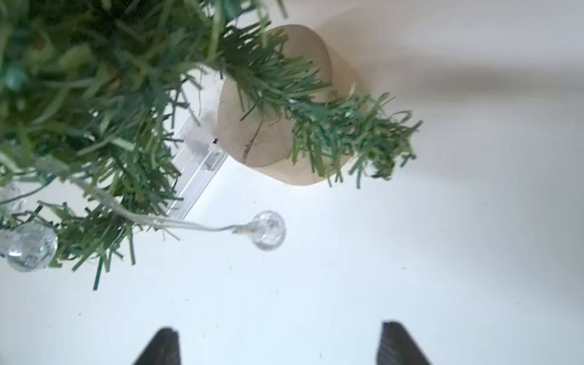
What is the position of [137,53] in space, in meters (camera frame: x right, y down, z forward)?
(-0.041, -0.032, 0.101)

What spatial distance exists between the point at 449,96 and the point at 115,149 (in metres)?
0.199

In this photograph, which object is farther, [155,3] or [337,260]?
[337,260]

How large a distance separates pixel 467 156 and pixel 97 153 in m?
0.195

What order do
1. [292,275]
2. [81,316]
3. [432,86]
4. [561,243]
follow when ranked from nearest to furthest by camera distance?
[561,243] → [432,86] → [292,275] → [81,316]

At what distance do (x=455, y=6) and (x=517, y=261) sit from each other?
146mm

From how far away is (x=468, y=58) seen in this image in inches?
9.46

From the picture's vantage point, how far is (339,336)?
0.254 meters

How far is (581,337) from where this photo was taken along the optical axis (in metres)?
0.193

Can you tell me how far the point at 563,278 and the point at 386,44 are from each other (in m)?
0.160

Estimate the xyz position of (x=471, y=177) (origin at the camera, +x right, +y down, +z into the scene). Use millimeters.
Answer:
(98, -4, 228)

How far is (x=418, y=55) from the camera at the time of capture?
259 millimetres

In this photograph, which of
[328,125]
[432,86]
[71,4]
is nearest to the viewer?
[71,4]

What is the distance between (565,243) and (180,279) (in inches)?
10.31

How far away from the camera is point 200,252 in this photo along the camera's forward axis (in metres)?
0.332

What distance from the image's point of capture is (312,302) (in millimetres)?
268

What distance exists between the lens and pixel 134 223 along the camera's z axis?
16.1 centimetres

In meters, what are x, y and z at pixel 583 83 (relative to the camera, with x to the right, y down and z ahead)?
(0.146, -0.048, 0.206)

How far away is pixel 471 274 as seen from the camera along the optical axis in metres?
0.221

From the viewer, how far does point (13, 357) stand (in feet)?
1.510

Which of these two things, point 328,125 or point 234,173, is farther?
point 234,173

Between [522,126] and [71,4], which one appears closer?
[71,4]
